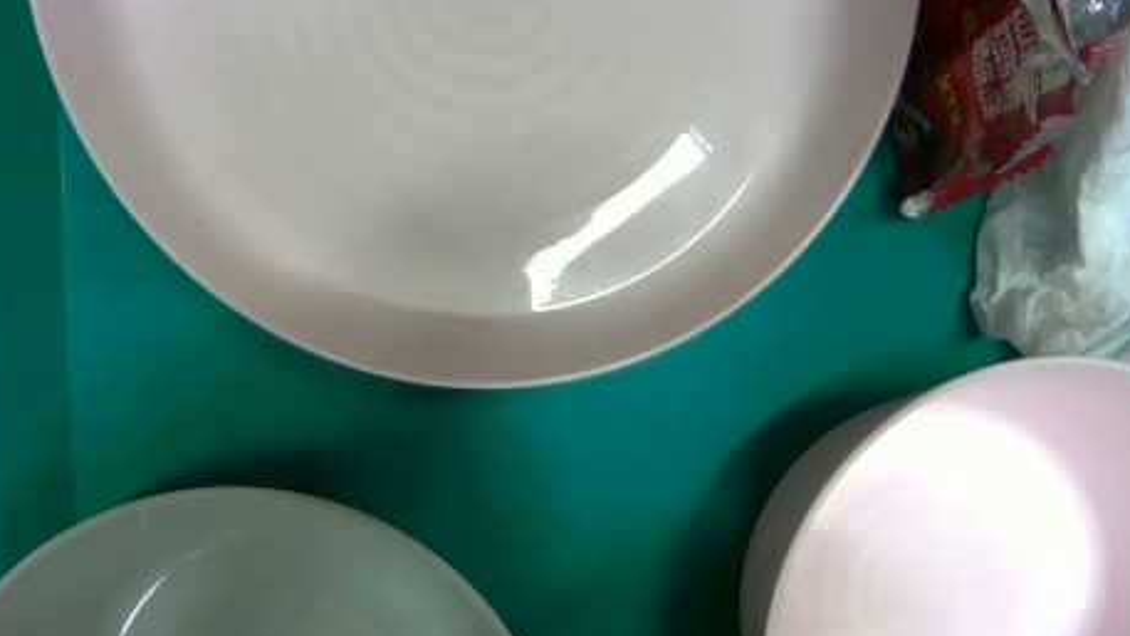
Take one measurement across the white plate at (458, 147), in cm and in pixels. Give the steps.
Physical span ≈ 15.7 cm
Edges: (107, 181), (854, 181)
Apparent span = 854 - 107 = 747 px
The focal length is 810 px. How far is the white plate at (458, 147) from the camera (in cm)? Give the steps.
Distance = focal length · physical span / apparent span = 810 · 15.7 / 747 = 17.0 cm
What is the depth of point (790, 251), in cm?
17.4
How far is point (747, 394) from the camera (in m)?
0.198
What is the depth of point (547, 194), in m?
0.188
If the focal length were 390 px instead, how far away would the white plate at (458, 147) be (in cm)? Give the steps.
Distance = focal length · physical span / apparent span = 390 · 15.7 / 747 = 8.2 cm
